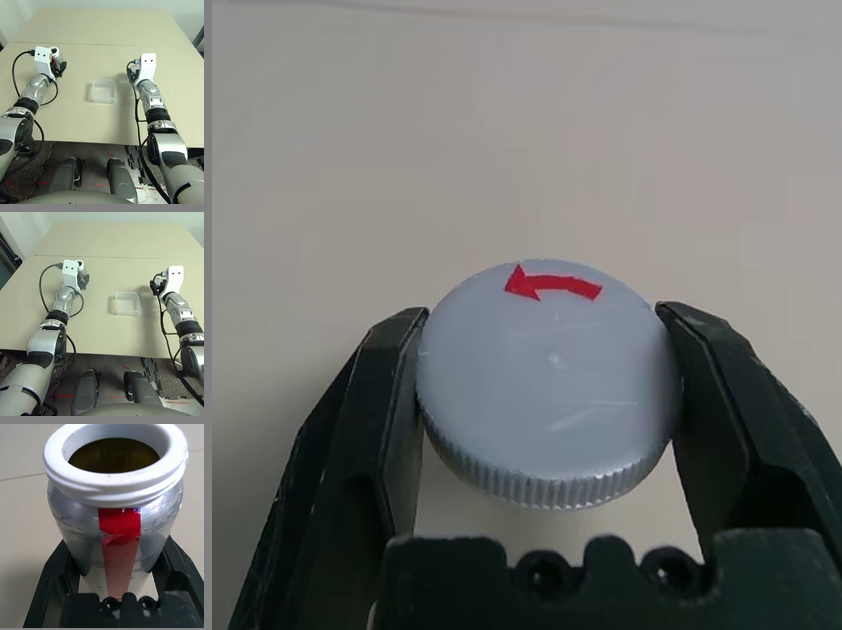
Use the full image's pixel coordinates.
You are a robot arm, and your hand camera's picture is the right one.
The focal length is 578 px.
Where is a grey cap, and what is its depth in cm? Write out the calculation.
Location: (546, 395)
Endpoints: (418, 384), (677, 384)
Apparent span = 677 - 418 = 259 px
True span ≈ 4.8 cm
Depth = focal length * true span / apparent span = 578 * 4.8 / 259 = 10.7 cm
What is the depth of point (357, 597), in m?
0.078
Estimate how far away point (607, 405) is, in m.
0.102
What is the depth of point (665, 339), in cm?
11.2
